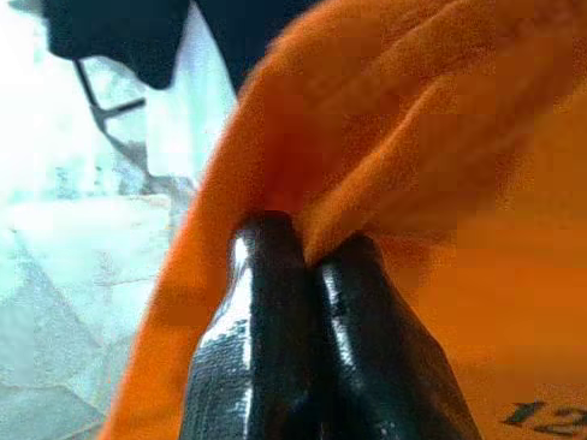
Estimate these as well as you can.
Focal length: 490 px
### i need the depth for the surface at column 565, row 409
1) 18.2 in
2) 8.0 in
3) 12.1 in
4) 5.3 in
4)

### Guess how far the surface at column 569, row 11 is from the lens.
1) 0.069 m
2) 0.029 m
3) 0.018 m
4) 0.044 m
1)

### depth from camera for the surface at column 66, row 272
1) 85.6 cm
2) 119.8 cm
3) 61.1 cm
1)

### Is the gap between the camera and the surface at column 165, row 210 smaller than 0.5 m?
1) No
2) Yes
1)

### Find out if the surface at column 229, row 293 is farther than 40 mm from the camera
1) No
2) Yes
2)

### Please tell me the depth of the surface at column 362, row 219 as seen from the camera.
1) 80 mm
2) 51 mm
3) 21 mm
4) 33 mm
1)

